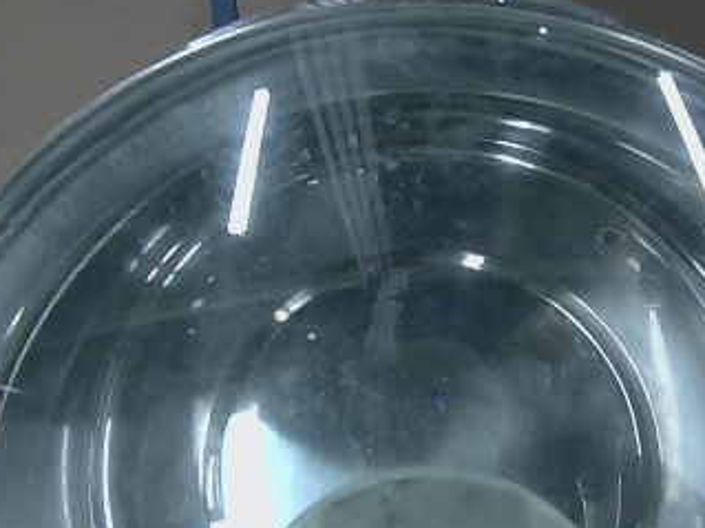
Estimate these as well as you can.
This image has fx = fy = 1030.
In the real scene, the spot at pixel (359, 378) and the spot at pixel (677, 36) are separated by 0.165 m, point to point.
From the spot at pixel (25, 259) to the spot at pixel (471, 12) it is 0.103 m.
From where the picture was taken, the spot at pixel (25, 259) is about 0.215 m away.
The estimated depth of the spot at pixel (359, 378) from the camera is 0.249 m.
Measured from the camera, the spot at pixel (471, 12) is 0.203 m away.
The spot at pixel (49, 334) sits 0.222 m from the camera.
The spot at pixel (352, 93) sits 0.215 m from the camera.
